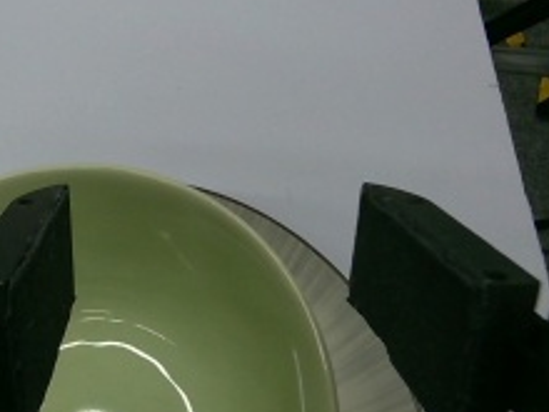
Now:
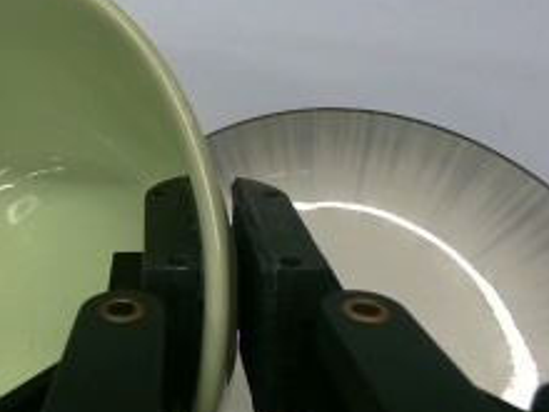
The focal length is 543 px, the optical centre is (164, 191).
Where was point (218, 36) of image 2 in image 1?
[26, 120]
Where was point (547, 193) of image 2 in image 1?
[304, 248]
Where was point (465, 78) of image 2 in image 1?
[252, 152]
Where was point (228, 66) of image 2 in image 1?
[32, 148]
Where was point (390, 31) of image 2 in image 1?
[187, 112]
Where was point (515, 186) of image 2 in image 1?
[278, 244]
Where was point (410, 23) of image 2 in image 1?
[205, 105]
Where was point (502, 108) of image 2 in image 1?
[284, 178]
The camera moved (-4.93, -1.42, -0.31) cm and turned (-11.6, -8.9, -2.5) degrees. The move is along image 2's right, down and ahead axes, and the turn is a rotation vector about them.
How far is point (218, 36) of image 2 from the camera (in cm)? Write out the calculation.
Match in image 1: (26, 120)
Lens distortion: small
Corrected for the turn = (26, 120) rotated by (11.6, 8.9, 2.5) degrees = (114, 3)
Disparity in x = 114 - 218 = -104 px
Pixels from centre = 114 - 164 = -50 px
Depth = (focal length * move right - pixels from centre * move ahead) / disparity = (543 * (-4.93) - (-50) * (-0.31)) / (-104) = (-2676.99 - 15.5) / (-104) = -2692.49 / (-104) = 25.9 cm
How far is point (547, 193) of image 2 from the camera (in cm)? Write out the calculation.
Match in image 1: (304, 248)
Lens distortion: small
Corrected for the turn = (304, 248) rotated by (11.6, 8.9, 2.5) degrees = (398, 146)
Disparity in x = 398 - 547 = -149 px
Pixels from centre = 398 - 164 = 234 px
Depth = (focal length * move right - pixels from centre * move ahead) / disparity = (543 * (-4.93) - 234 * (-0.31)) / (-149) = (-2676.99 - (-72.54)) / (-149) = -2604.45 / (-149) = 17.5 cm
